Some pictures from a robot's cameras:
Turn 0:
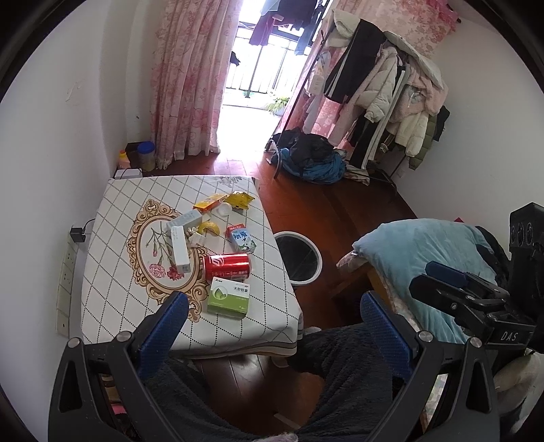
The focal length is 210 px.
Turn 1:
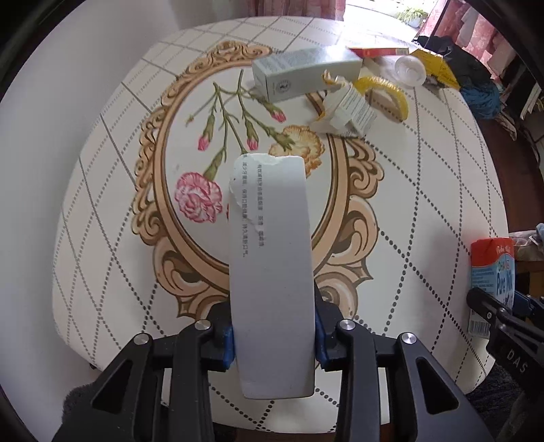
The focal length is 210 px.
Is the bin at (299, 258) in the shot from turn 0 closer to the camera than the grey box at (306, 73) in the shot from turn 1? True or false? False.
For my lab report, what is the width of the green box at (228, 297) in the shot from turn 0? 0.088 metres.
